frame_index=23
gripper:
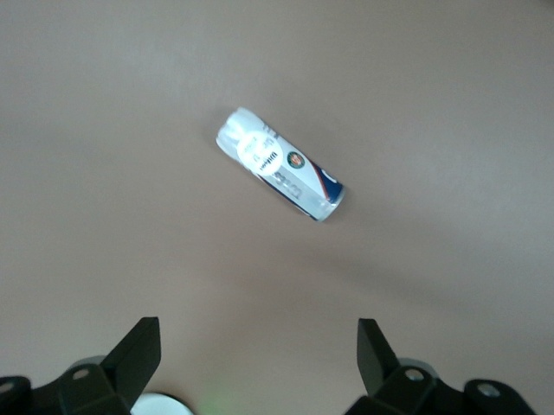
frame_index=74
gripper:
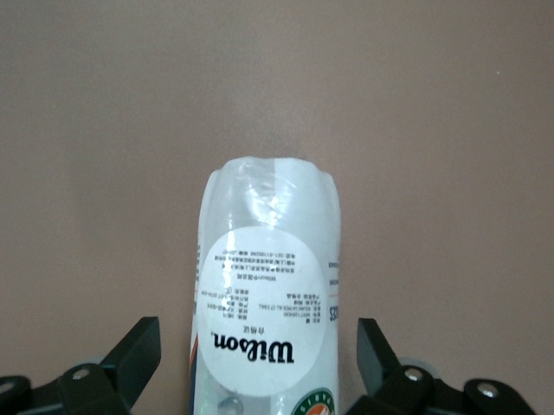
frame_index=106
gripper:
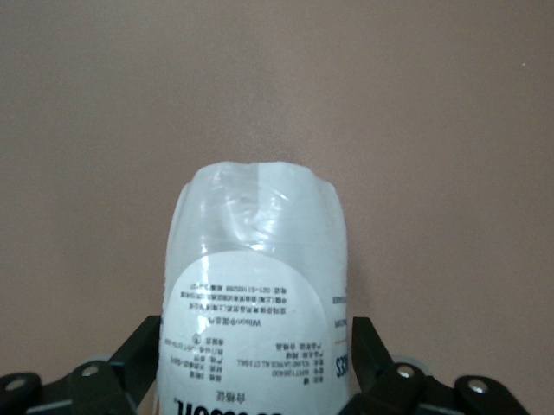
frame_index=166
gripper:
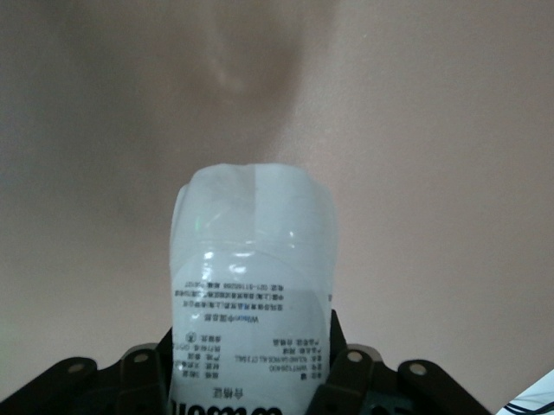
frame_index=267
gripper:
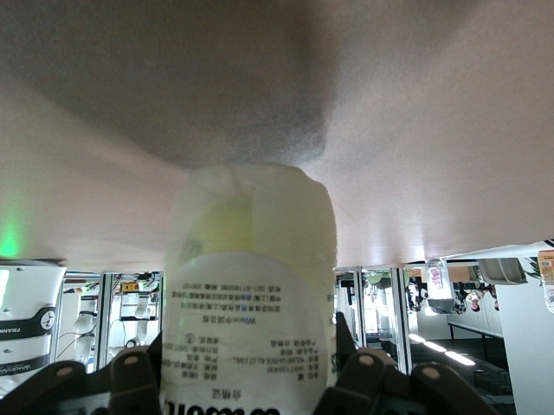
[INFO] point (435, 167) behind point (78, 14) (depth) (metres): 0.102
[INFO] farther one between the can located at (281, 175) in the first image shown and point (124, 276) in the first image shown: point (124, 276) in the first image shown
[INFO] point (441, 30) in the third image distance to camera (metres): 0.210
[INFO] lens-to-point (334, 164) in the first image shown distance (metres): 0.583
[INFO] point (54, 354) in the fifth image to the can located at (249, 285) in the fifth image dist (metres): 0.797
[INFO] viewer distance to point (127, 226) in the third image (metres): 0.188
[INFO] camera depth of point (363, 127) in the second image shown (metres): 0.231
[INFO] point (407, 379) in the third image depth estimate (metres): 0.102
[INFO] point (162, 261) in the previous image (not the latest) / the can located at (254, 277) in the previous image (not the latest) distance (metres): 0.206
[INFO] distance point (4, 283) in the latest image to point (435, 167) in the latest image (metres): 0.753
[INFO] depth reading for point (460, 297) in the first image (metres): 0.639
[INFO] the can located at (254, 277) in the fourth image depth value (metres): 0.112
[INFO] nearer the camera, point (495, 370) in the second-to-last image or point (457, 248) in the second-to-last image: point (457, 248) in the second-to-last image
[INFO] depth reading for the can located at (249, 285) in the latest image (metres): 0.109
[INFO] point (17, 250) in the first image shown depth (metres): 0.620
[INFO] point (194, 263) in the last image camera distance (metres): 0.114
